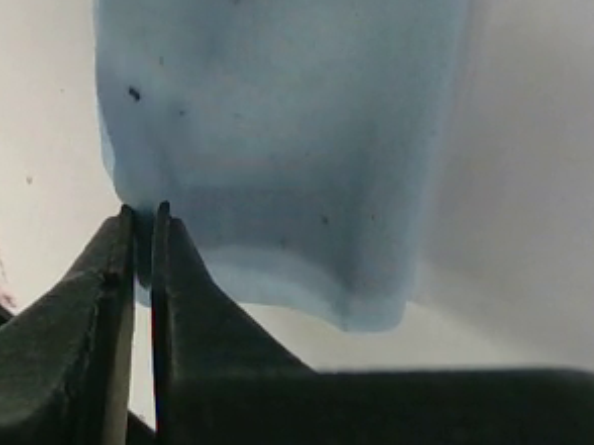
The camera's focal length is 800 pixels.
From where the picture was taken, pixel x=568, y=65 is about five inches away.
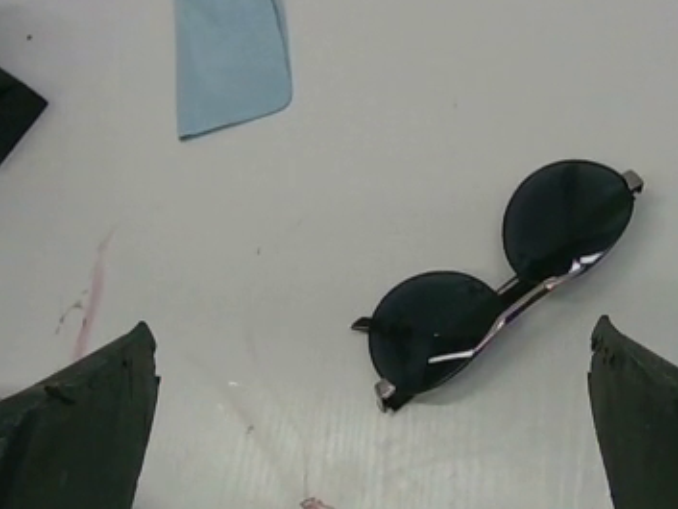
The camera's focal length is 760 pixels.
From where the picture was taken, pixel x=260, y=427 is about fourteen inches away.
